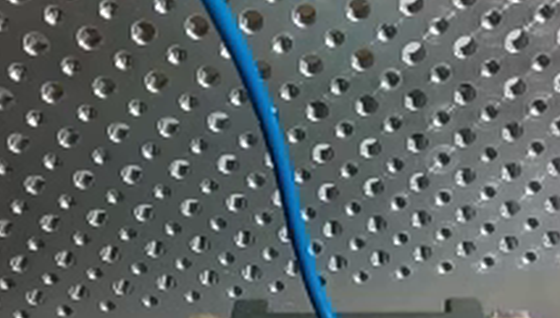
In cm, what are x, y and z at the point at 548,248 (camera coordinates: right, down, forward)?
(12.4, 4.1, 35.7)

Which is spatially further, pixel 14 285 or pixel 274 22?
pixel 14 285

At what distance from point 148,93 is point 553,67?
6.26 inches

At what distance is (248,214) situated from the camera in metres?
0.35

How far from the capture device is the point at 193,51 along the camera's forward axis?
307 mm

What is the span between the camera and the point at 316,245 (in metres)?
0.36

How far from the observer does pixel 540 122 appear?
0.32 m

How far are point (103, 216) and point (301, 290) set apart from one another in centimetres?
9.5

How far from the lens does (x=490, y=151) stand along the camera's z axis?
13.15 inches

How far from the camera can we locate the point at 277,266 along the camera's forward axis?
0.36 m

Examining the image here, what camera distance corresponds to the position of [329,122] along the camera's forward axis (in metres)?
0.32

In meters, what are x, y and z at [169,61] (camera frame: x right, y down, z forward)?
(-0.041, -0.036, 0.309)

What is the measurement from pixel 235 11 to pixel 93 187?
0.327ft

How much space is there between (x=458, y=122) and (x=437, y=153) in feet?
0.06

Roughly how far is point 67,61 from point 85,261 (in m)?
0.10

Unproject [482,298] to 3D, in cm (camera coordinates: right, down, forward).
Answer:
(9.8, 6.8, 37.4)

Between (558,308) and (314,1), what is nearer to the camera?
(314,1)

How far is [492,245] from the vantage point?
35.6cm

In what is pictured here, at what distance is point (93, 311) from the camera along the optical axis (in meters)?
0.38

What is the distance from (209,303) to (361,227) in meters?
0.08
